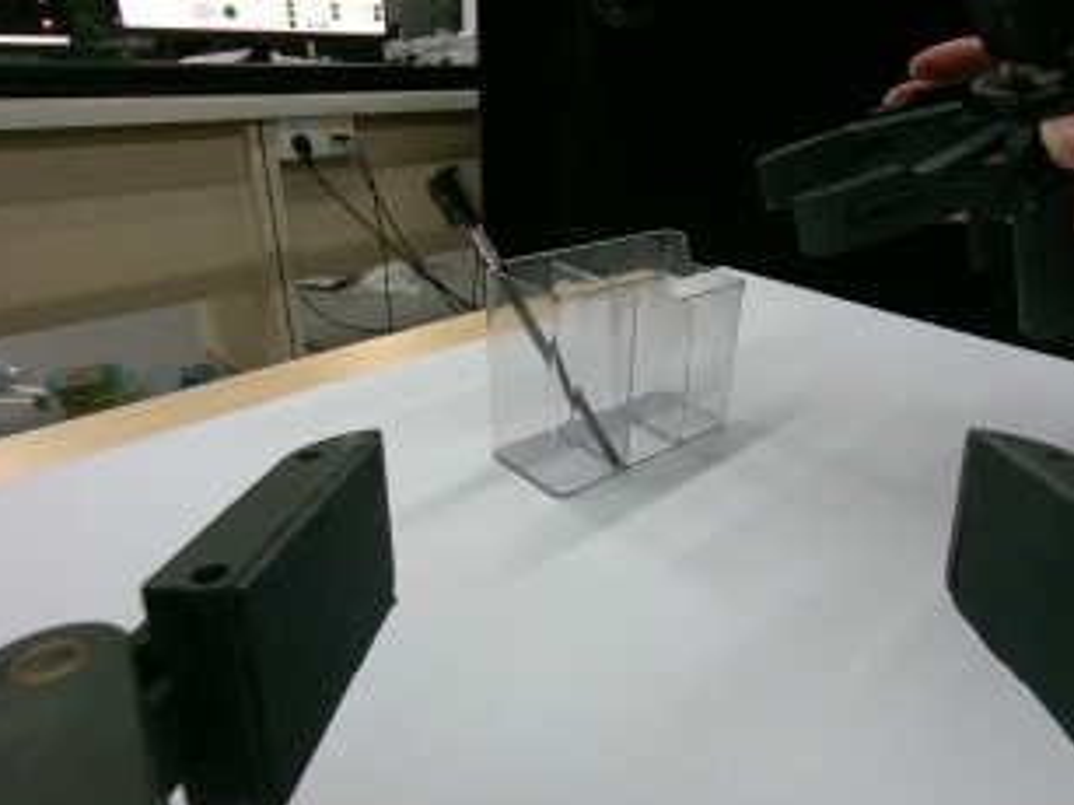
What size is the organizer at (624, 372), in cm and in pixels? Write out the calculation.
Actual size ≈ 12.2 cm
Edge pixels: (613, 240), (620, 471)
Apparent size = √((620 - 613)² + (471 - 240)²) = 231 px
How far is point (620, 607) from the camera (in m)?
0.301
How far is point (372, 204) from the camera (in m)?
1.723
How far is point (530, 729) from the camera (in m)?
0.246
